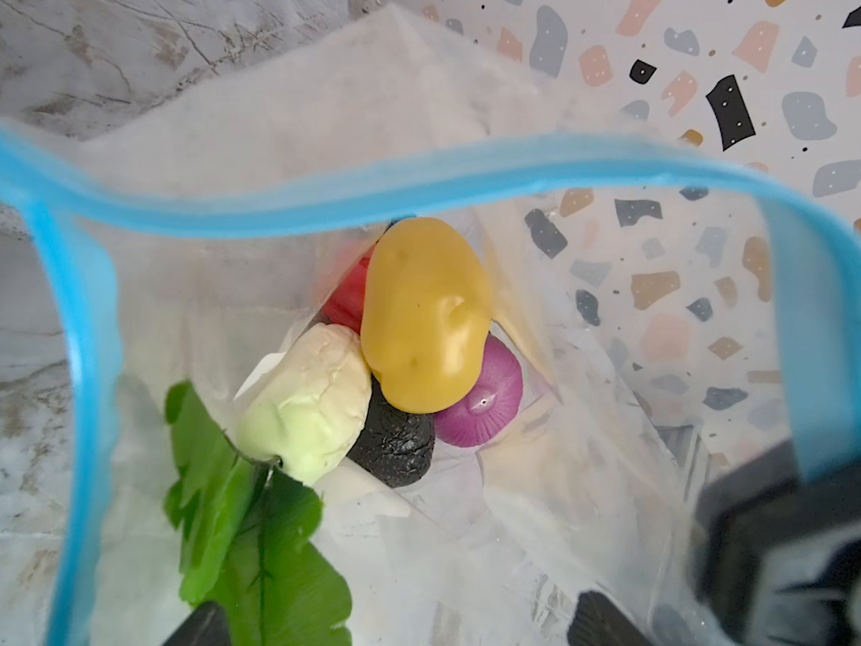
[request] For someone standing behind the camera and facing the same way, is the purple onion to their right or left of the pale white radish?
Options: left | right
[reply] right
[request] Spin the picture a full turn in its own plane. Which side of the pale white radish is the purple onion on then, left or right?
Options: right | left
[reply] right
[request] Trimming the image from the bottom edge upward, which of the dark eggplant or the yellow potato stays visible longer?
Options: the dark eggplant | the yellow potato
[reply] the yellow potato
